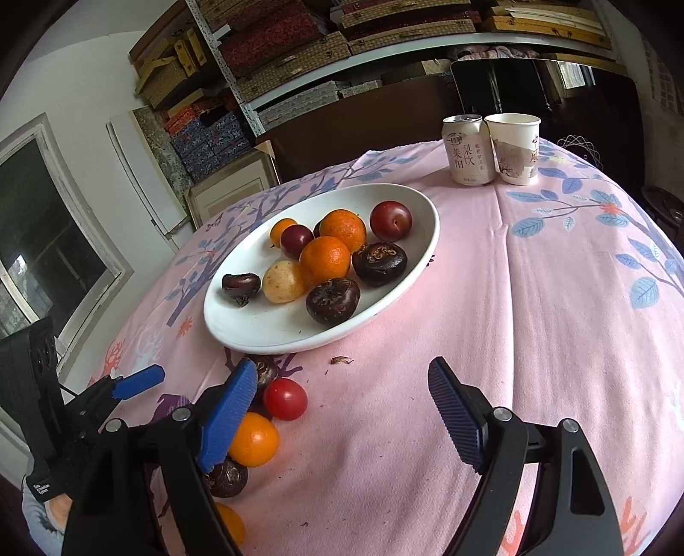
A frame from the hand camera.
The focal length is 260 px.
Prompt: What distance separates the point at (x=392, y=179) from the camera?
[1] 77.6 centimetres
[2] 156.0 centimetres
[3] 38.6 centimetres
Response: 3

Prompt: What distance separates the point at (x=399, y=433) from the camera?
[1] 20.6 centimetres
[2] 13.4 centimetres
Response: 2

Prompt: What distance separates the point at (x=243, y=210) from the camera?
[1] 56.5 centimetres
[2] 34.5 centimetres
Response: 1

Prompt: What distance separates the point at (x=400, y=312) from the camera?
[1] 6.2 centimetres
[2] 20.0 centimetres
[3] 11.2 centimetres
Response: 2

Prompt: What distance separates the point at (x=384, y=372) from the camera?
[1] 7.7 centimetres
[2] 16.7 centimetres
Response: 2

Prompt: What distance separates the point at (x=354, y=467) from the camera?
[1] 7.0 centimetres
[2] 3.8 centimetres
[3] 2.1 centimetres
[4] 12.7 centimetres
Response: 4

